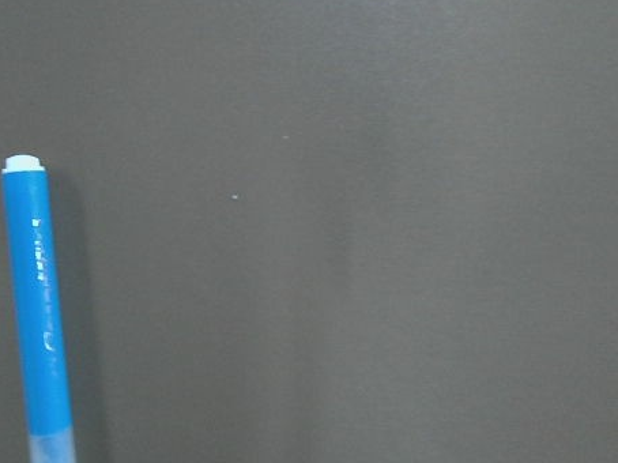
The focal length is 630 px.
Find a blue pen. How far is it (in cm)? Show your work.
Position in the image: (23, 176)
Edge pixels: (19, 333), (59, 329)
Apparent size = √((59 - 19)² + (333 - 329)²) = 40 px
True size ≈ 1.4 cm
Depth = focal length · true size / apparent size = 630 · 1.4 / 40 = 22.1 cm
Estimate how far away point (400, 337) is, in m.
0.230
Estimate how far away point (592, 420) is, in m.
0.226
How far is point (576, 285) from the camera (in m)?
0.229
